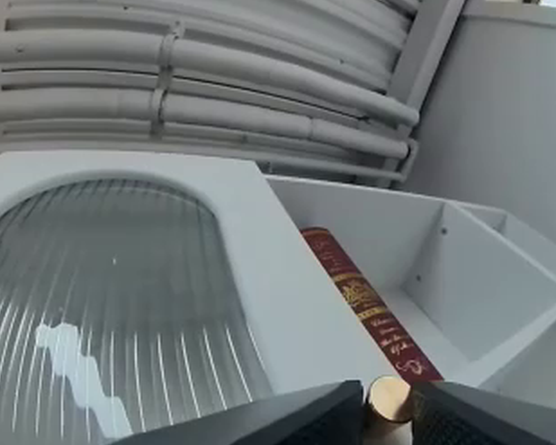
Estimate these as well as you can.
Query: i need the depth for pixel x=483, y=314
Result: About 385 millimetres
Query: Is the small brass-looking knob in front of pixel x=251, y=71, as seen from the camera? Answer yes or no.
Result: Yes
